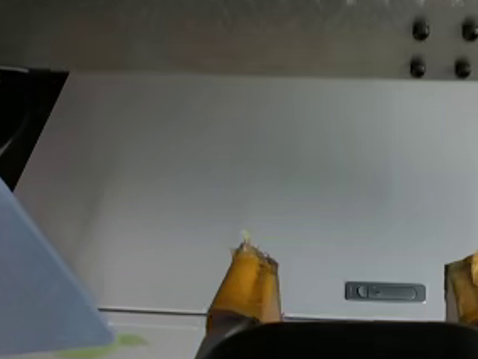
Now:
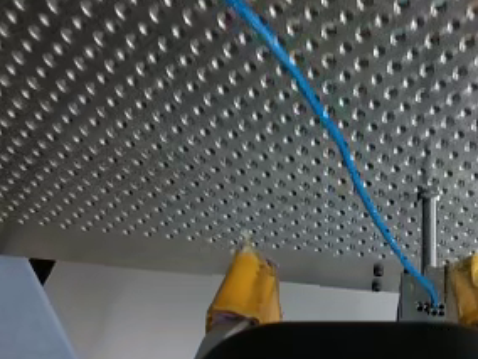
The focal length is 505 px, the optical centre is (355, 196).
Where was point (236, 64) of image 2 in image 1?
out of view
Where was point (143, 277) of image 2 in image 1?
[133, 161]
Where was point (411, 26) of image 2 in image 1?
out of view
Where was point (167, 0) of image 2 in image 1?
out of view
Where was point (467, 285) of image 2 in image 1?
on the gripper
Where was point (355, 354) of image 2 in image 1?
on the gripper
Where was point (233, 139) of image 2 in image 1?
out of view
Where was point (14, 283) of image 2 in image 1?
out of view
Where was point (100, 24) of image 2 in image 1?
out of view
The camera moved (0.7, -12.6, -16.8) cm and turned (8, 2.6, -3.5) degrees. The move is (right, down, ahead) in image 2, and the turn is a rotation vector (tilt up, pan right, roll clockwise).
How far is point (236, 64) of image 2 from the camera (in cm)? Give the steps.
In image 1: out of view, so can't triangulate
Depth ≈ 31.9 cm
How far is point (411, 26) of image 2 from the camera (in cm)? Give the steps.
In image 1: out of view, so can't triangulate
Depth ≈ 28.8 cm
